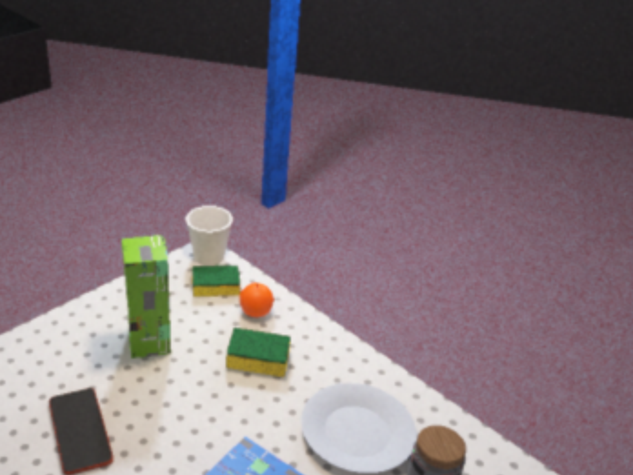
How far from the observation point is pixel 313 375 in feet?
4.169

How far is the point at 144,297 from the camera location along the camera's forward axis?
119.1 centimetres

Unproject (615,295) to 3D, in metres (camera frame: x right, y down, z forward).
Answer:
(0.989, 0.198, 2.694)

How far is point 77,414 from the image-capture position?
1.139 m

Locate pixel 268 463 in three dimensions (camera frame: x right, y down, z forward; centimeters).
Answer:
(-7.2, 32.5, 109.3)

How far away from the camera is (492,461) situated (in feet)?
3.828

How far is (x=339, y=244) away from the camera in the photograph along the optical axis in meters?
2.797

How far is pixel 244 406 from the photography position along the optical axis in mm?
1199

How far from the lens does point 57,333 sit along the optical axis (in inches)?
50.70

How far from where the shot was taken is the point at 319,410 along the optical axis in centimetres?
119.6

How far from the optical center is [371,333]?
2417mm

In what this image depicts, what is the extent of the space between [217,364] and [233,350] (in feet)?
0.150

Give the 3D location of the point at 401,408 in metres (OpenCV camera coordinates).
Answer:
(0.127, 0.267, 1.210)

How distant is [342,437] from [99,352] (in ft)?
1.420
